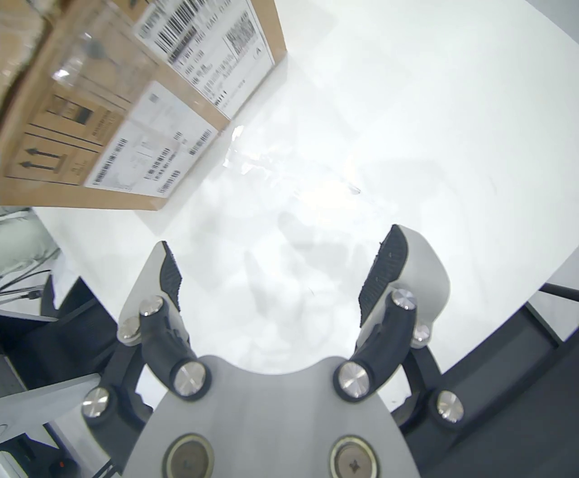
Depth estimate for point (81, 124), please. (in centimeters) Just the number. 13.1
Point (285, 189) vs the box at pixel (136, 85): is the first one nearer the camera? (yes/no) no
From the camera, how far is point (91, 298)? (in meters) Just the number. 0.599
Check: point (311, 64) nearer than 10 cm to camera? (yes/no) no
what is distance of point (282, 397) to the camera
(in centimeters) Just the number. 5.4
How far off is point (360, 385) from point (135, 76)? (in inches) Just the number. 7.9
